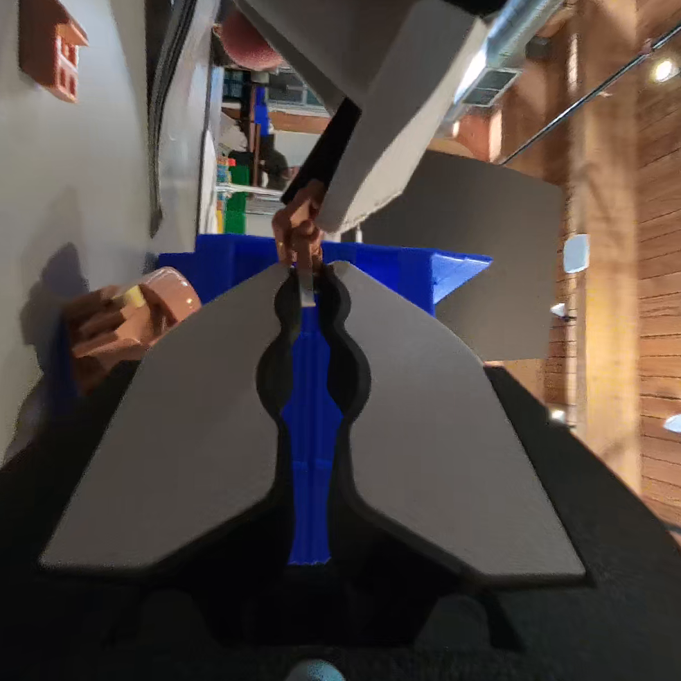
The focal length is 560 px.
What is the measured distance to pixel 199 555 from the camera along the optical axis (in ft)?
0.217

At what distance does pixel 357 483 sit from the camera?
2.98 inches

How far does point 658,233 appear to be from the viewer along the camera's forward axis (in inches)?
143.97

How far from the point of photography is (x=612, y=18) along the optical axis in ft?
12.709

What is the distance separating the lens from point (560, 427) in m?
0.087

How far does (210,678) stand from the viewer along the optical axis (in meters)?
0.052

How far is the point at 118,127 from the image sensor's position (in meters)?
0.243

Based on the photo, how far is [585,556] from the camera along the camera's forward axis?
70 millimetres

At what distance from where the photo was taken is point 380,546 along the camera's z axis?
0.234 ft
